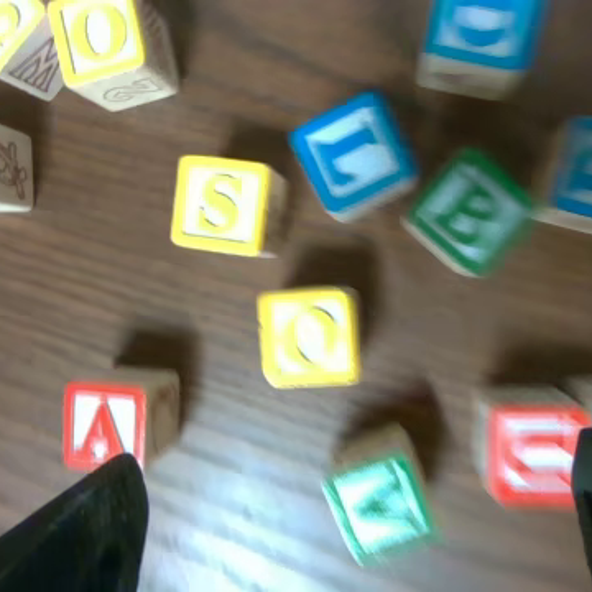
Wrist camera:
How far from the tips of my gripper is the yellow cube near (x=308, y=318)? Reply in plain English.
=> 8.3 centimeters in a straight line.
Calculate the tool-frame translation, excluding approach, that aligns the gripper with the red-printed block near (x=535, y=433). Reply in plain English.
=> You'd move 6.0 centimeters right and 3.8 centimeters down.
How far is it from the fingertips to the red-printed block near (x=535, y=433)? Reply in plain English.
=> That's about 9.4 centimeters.
